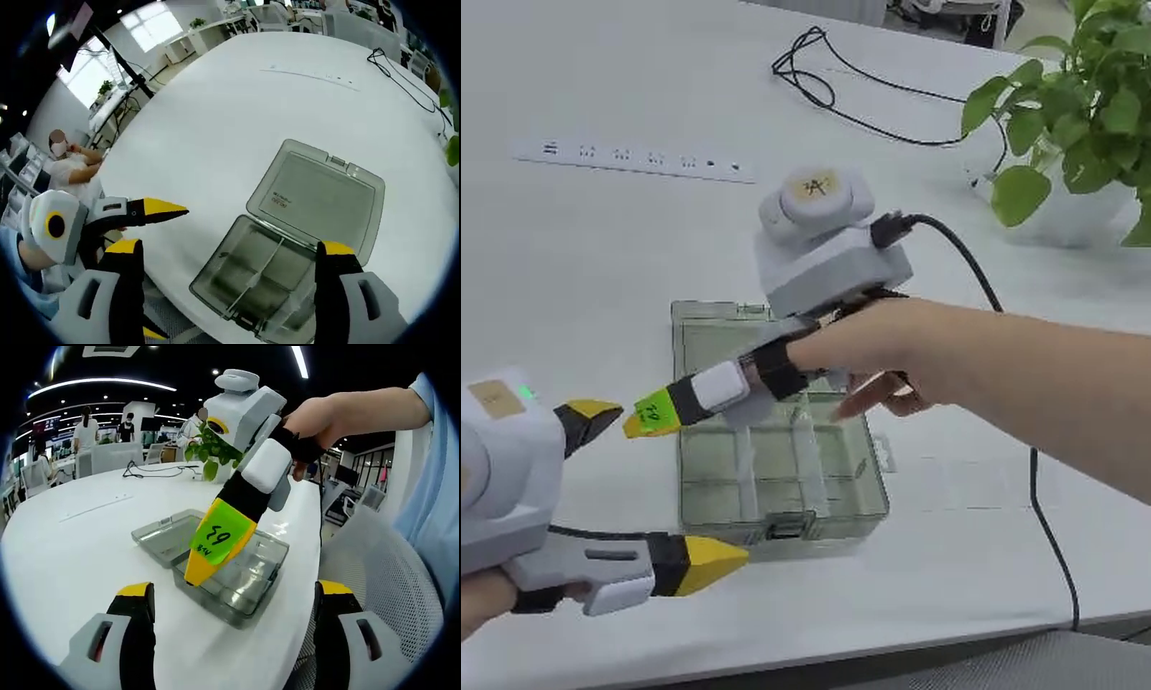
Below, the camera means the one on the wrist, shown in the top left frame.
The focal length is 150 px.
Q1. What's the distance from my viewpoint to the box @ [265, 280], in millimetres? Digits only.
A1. 154

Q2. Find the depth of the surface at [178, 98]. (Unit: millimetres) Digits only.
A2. 434

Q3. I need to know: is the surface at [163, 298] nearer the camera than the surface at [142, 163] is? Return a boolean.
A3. True

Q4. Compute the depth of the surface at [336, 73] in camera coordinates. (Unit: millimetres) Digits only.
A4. 266

